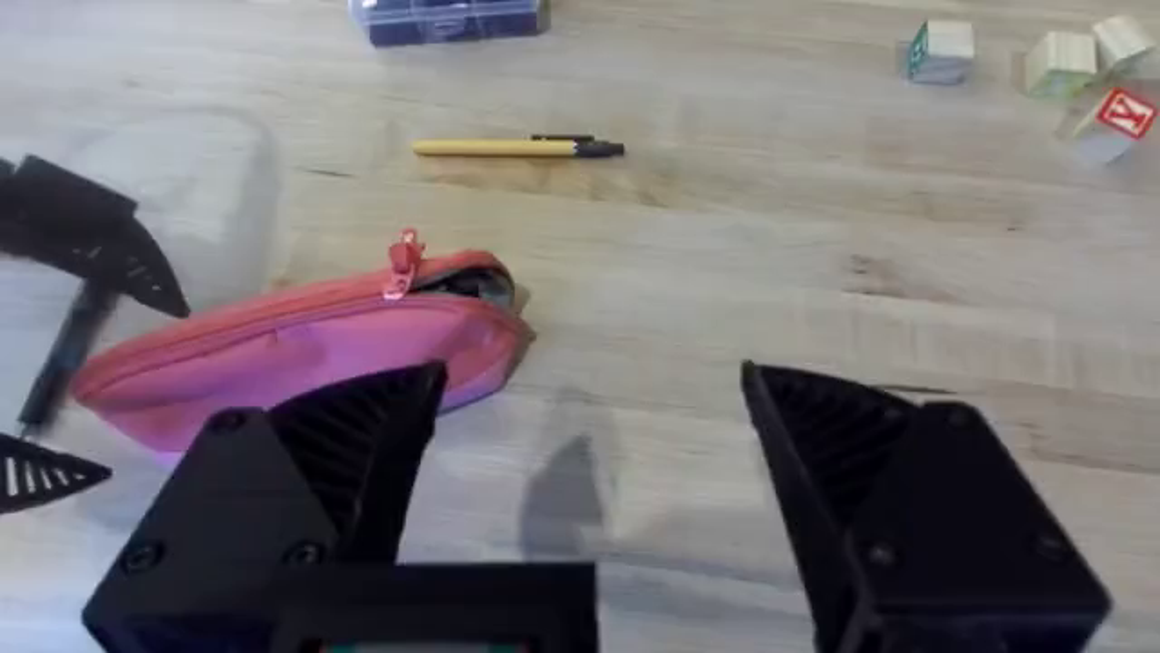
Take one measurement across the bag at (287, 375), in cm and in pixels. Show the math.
Actual size ≈ 22.4 cm
Endpoints: (133, 437), (514, 286)
Apparent size = √((514 - 133)² + (437 - 286)²) = 410 px
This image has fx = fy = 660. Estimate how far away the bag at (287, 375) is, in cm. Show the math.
Depth = focal length · actual size / apparent size = 660 · 22.4 / 410 = 36.1 cm
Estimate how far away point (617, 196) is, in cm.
44.9
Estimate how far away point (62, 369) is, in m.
0.422
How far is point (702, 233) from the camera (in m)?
0.438
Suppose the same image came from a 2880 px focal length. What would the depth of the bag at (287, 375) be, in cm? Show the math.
Depth = focal length · actual size / apparent size = 2880 · 22.4 / 410 = 157.3 cm
